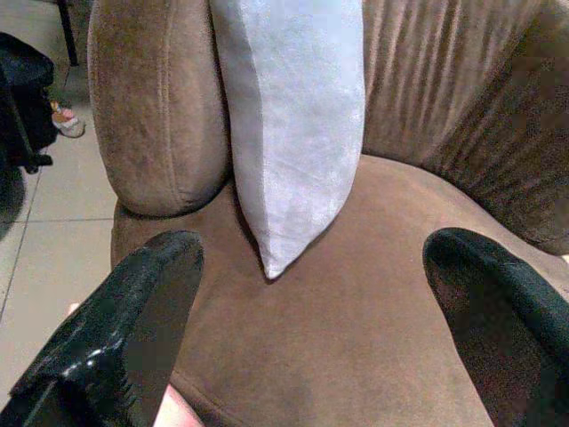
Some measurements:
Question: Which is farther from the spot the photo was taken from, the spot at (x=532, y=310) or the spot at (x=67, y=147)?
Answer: The spot at (x=67, y=147).

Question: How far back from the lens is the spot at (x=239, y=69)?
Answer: About 369 millimeters.

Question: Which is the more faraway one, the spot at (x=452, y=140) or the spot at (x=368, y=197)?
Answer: The spot at (x=452, y=140).

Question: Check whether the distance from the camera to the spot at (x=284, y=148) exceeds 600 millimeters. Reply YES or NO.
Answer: NO.

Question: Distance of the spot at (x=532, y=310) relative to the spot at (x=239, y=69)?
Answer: About 358 millimeters.

